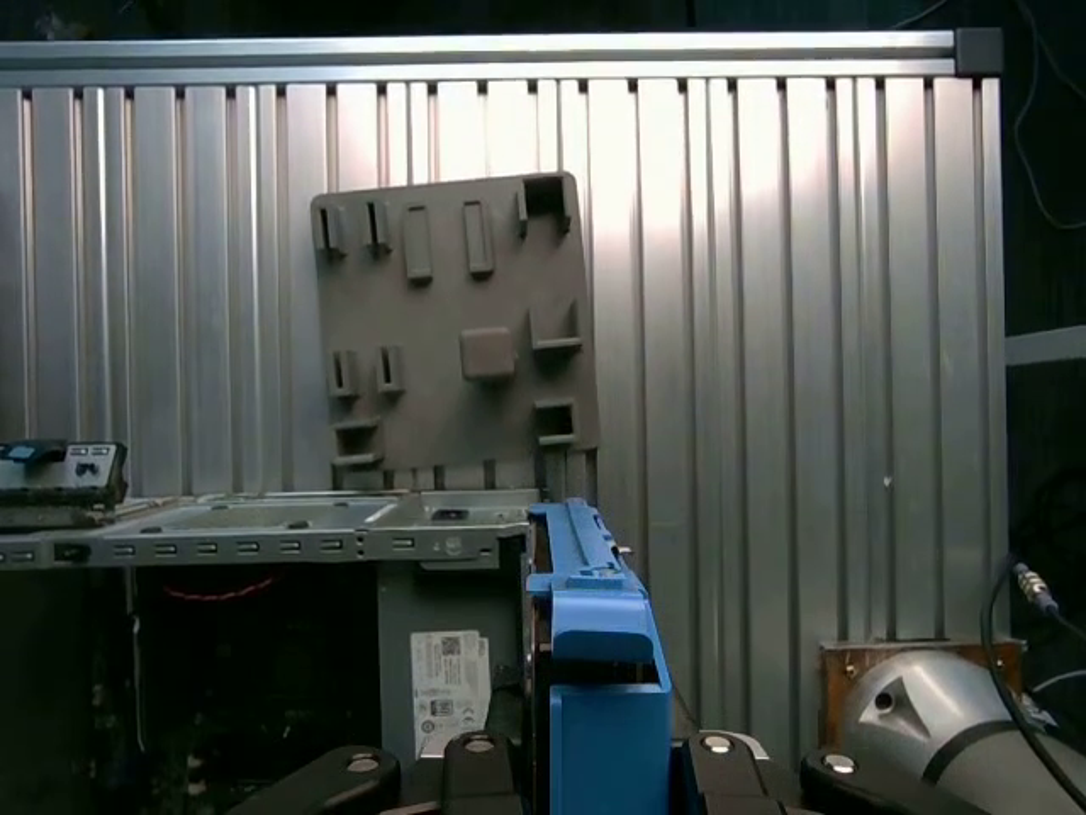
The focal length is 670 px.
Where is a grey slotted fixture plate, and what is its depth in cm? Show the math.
Location: (453, 287)
Endpoints: (443, 183), (469, 462)
Size in the image = √((469 - 443)² + (462 - 183)²) = 280 px
True size ≈ 21.7 cm
Depth = focal length × true size / size in the image = 670 × 21.7 / 280 = 51.9 cm
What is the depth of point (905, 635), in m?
0.533
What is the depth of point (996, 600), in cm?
53.6
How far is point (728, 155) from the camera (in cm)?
53.2
